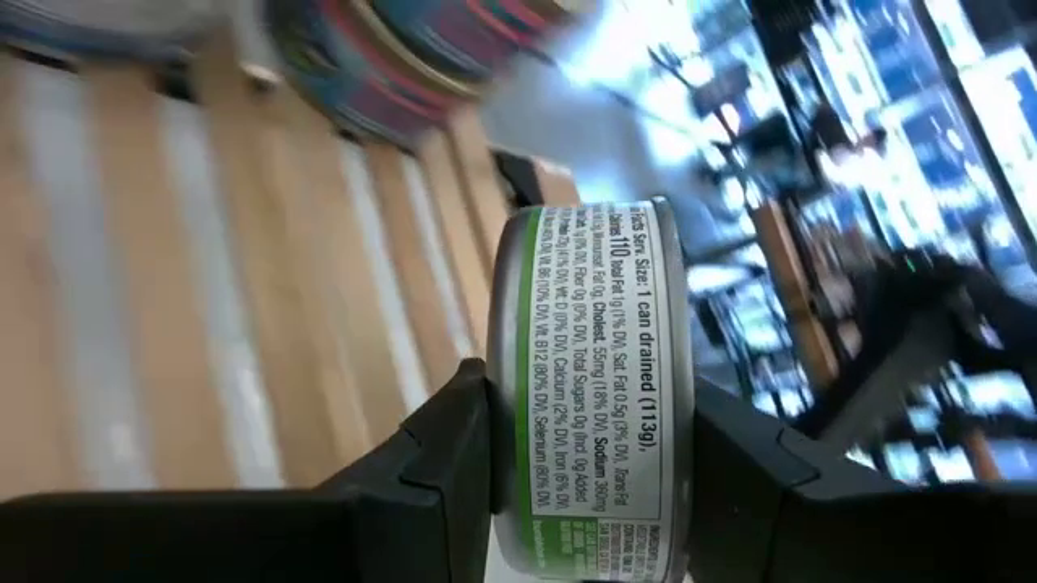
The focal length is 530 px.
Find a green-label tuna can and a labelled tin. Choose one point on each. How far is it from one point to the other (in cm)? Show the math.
Green-label tuna can: pixel (588, 323), depth ≈ 9.3 cm
Labelled tin: pixel (386, 97), depth ≈ 17.7 cm
Gap in the image plane ≈ 9.2 cm
Depth gap = 17.7 - 9.3 = 8.4 cm
Straight-line distance = √(gap in the image plane² + depth gap²) = √(9.2² + 8.4²) = 12.5 cm
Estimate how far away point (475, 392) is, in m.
0.09
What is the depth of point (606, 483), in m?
0.09
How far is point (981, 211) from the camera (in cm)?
267.9
